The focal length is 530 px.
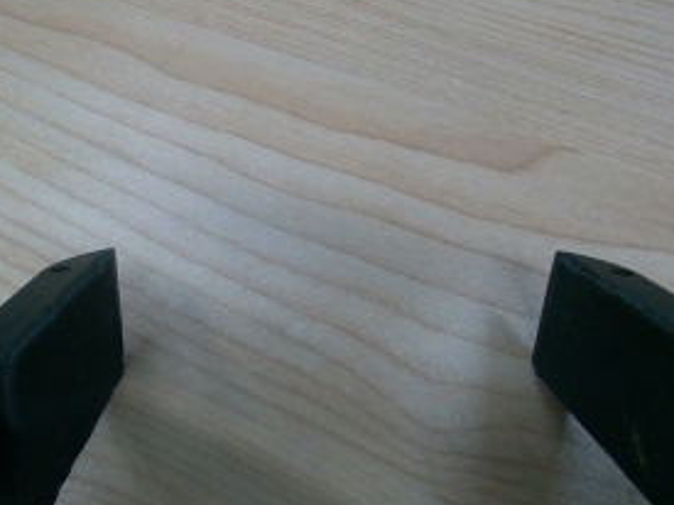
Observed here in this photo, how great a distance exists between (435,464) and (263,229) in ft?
0.186

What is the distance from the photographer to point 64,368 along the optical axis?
6.7cm

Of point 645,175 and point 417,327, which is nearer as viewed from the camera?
point 417,327

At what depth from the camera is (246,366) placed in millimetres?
100

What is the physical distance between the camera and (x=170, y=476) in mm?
89

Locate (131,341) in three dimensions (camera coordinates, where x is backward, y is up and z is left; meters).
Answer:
(-0.100, -0.017, 0.040)

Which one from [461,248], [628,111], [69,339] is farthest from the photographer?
[628,111]

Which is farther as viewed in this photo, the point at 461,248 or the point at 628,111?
the point at 628,111

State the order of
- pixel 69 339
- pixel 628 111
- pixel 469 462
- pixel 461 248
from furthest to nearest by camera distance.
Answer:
1. pixel 628 111
2. pixel 461 248
3. pixel 469 462
4. pixel 69 339

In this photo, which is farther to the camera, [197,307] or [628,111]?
[628,111]

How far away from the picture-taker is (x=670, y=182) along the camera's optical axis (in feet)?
0.426

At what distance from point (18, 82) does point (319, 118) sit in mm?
78

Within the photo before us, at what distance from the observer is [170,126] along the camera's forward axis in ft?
0.413

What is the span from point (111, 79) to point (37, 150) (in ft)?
0.089

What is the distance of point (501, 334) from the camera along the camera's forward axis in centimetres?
10.8

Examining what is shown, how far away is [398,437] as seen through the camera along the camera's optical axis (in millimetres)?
97

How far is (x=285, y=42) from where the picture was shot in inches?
5.60

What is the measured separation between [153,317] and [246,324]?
0.061 ft

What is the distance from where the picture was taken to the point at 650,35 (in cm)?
15.4

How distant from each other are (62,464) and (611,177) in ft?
0.410

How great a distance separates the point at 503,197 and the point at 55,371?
0.098m

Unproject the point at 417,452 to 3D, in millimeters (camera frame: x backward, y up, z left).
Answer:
(-96, -35, -14)

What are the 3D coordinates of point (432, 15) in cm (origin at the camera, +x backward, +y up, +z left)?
(-15.2, 6.6, -2.6)
